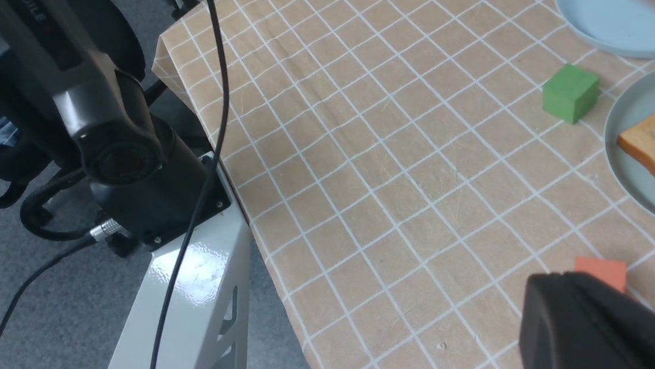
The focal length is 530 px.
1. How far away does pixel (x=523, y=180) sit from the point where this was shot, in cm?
It's roughly 48.1 cm from the lens.
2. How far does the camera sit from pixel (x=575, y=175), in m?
Roughly 0.467 m from the viewpoint.
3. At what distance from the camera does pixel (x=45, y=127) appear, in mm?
I'd estimate 1185 mm.
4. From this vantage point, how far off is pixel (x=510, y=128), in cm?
Pixel (x=510, y=128) sits about 51.7 cm away.
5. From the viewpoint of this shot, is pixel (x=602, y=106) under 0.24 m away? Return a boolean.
False
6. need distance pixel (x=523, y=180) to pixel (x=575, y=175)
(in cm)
Close to 4.5 cm.
